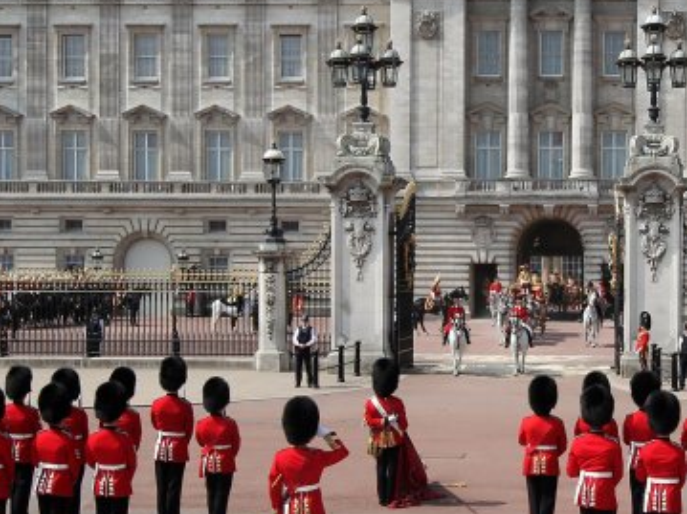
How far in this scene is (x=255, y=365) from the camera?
28.4 metres

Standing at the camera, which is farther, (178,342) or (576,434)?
(178,342)

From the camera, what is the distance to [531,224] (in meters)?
50.8

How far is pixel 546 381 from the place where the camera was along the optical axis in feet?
42.2

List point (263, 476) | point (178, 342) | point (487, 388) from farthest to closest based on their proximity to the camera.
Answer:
point (178, 342) > point (487, 388) > point (263, 476)

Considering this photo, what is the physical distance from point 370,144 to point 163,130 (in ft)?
93.8

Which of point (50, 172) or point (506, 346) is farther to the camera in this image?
point (50, 172)

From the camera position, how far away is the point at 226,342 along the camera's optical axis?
3237 cm

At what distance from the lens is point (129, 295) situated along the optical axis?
39714 millimetres

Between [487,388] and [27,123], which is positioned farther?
[27,123]

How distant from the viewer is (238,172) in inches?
2142

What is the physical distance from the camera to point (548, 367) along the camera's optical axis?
28223 mm

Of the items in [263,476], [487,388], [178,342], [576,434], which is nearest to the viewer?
[576,434]

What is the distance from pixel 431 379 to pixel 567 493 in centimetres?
1146

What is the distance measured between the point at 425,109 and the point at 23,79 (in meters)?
15.2

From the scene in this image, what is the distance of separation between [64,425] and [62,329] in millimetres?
22973

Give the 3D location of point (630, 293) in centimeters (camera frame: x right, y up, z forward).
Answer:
(526, -69, 2631)

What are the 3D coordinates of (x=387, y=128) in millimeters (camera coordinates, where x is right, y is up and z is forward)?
(1594, 4642, 52639)

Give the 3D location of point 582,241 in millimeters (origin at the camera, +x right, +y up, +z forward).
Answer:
(8334, 505, 50171)

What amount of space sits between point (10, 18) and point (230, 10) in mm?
8136

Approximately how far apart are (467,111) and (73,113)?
14.7 m

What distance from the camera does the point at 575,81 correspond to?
166 ft

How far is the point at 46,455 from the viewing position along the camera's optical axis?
12209 millimetres
